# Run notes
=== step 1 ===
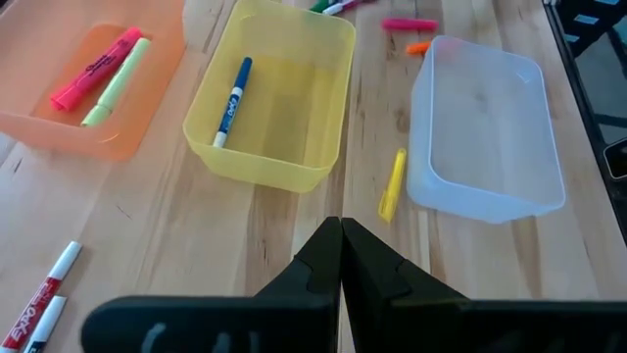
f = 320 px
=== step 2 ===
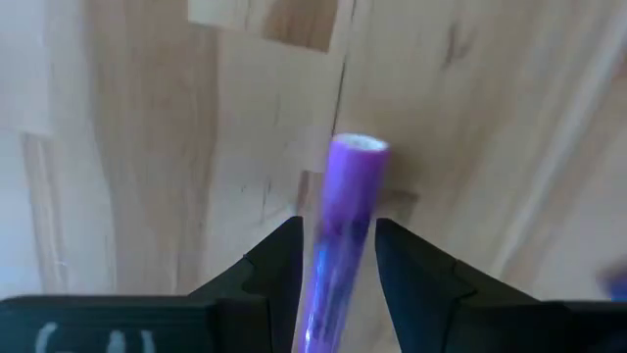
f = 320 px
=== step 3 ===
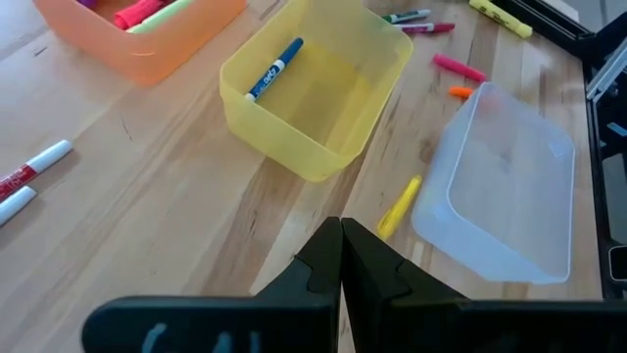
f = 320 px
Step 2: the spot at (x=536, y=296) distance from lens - 13cm
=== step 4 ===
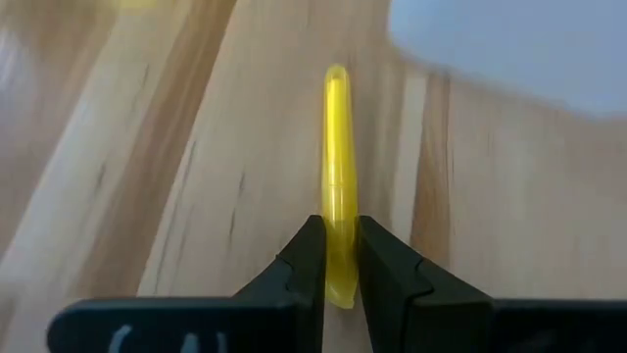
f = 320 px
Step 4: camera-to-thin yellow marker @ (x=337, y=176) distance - 9cm
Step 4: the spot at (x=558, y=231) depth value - 10cm
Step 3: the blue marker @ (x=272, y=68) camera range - 33cm
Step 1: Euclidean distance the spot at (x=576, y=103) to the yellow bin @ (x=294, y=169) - 42cm
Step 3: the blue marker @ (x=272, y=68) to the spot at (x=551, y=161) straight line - 33cm
